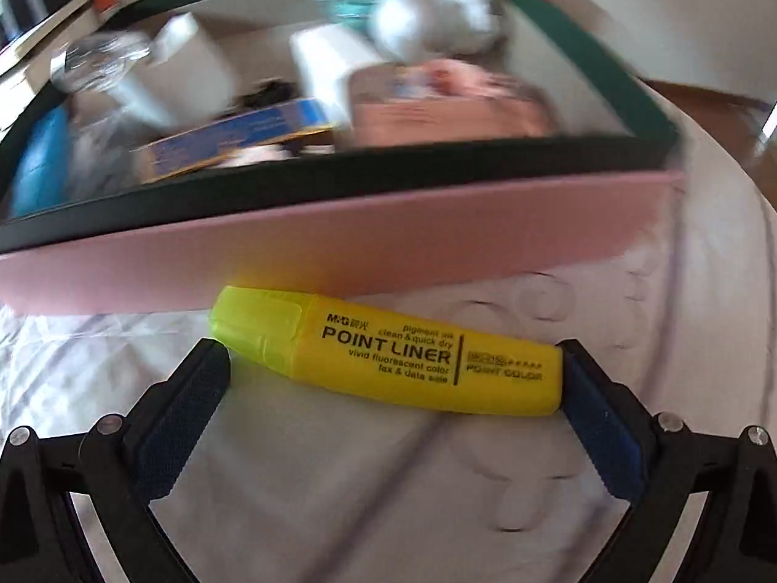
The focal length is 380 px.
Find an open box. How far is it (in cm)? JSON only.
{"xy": [333, 245], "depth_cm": 10.0}
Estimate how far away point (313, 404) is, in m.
0.100
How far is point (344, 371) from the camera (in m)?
0.094
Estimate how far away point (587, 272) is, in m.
0.121
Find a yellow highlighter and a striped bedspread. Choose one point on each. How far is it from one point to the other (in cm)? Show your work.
Yellow highlighter: at (394, 356), depth: about 9.5 cm
Striped bedspread: at (333, 490), depth: about 8.5 cm
Offset across the image: about 4.1 cm
Depth offset = 9.5 - 8.5 = 1.0 cm
Distance = sqrt(offset across the image^2 + depth offset^2) = sqrt(4.1^2 + 1.0^2) = 4.2 cm
